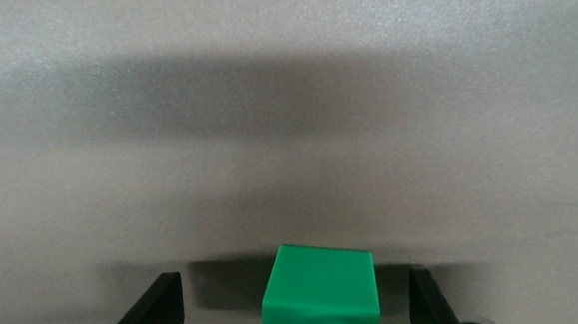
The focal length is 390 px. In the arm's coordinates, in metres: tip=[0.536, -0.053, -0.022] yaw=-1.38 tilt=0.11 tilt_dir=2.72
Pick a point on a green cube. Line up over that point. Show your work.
Green cube: at (320, 304)
Going straight down, the gripper lands at: (296, 277)
Offset right in the picture ≈ 0.014 m
Offset up in the picture ≈ 0.020 m (measured in the arm's xy plane; from this camera angle, the point appears below the landing spot)
Picture right, in the arm's axes = (cos(yaw), sin(yaw)) = (cos(-1.38), sin(-1.38)) = (0.190, -0.982)
Picture up, in the arm's axes = (-sin(yaw), cos(yaw)) = (0.982, 0.190)
Move = offset right · picture right + offset up · picture up = 0.014 · (0.190, -0.982) + 0.020 · (0.982, 0.190) = (0.022, -0.010) m
Goal = tip + move = (0.536, -0.053) + (0.022, -0.010) = (0.558, -0.063) m
Distance to move = √(0.022² + (-0.010)²) = 0.024 m
Lined up to begin with (within 0.02 m)? 0.024 ≥ 0.02, so no
